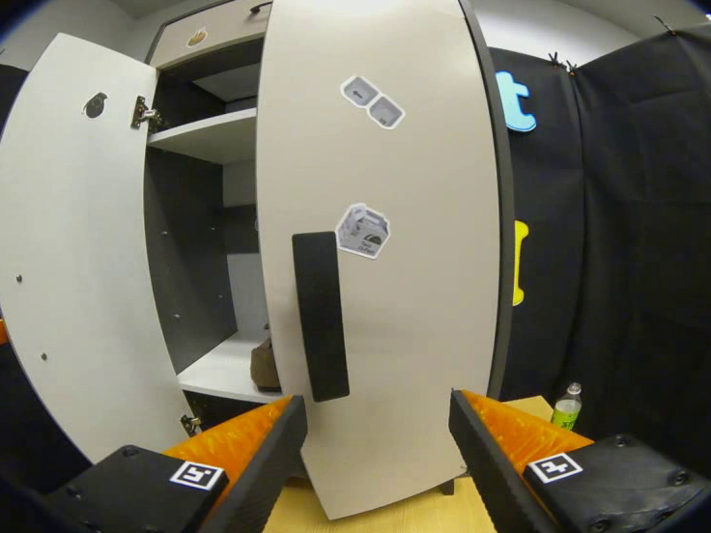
Distance of the spot at pixel (114,344) from the lens? Measure in cm.
=> 30.0 centimetres
what depth is the spot at pixel (278,311) at
Measure in cm.
=> 28.1 centimetres
In this image, which is closer: the spot at pixel (249,200) or the spot at pixel (495,256)?
=> the spot at pixel (495,256)
Who's farther from the camera here, the spot at pixel (419,360) or the spot at pixel (619,200)?
=> the spot at pixel (619,200)
the camera and the spot at pixel (134,148) less than 20 centimetres apart? Return a boolean.
=> false
Measure the spot at pixel (249,200) to the spot at pixel (114,344), straight line. Measure in cm.
=> 46.4 centimetres
